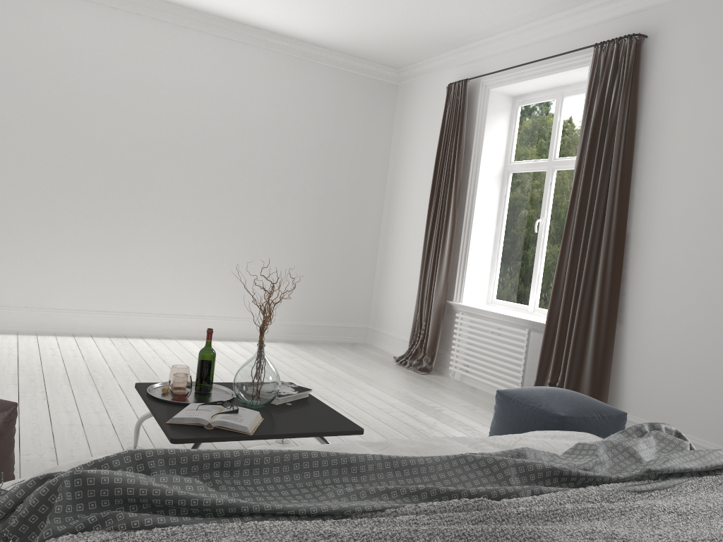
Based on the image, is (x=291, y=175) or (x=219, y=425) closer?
(x=219, y=425)

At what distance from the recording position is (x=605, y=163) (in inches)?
166

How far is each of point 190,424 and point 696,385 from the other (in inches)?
115

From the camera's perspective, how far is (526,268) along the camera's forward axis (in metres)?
5.47

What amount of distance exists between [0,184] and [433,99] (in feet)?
13.1

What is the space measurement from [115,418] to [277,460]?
2.37 metres

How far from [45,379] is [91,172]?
2.20m

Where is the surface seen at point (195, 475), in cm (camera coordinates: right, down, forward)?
(-34, 42, 129)

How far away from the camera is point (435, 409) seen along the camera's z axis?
4.42m

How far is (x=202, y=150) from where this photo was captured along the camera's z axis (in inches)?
234

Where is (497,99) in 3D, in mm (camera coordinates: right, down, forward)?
(1226, -1551, 5648)

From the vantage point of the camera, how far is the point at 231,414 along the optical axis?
2527mm

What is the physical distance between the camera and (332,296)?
6.77 metres

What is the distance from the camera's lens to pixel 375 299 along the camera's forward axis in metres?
6.94

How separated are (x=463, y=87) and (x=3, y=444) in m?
4.72

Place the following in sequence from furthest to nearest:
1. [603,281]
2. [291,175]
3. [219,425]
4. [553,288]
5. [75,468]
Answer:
1. [291,175]
2. [553,288]
3. [603,281]
4. [219,425]
5. [75,468]

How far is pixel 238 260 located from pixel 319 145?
1.47 m

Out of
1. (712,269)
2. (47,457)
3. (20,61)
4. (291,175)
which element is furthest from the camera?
(291,175)

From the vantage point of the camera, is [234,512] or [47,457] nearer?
[234,512]

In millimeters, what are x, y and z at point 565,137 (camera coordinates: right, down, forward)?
(1693, -1106, 5203)

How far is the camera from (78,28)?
17.5 feet

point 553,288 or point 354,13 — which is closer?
point 553,288

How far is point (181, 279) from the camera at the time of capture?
597 centimetres
